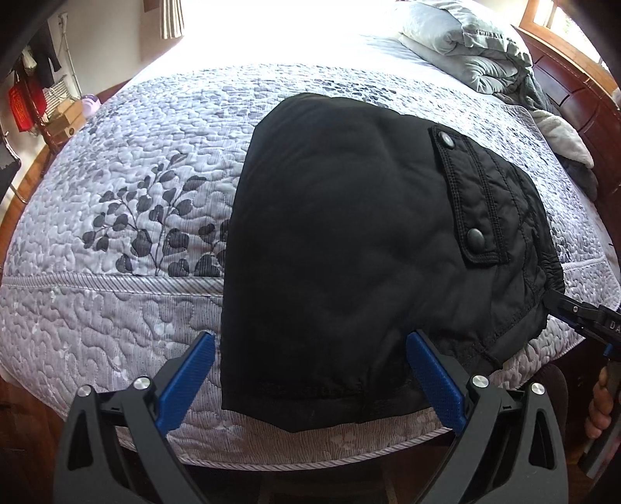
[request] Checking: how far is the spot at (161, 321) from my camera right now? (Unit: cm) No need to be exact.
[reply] 16 cm.
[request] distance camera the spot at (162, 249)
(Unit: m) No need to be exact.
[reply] 0.19 m.
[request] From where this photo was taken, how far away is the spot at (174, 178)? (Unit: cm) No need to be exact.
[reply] 22 cm.
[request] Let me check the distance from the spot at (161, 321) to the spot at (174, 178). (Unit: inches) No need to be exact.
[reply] 6 in.
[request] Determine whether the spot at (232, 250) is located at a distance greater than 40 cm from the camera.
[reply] No.
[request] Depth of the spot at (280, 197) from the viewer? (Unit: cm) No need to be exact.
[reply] 14 cm.
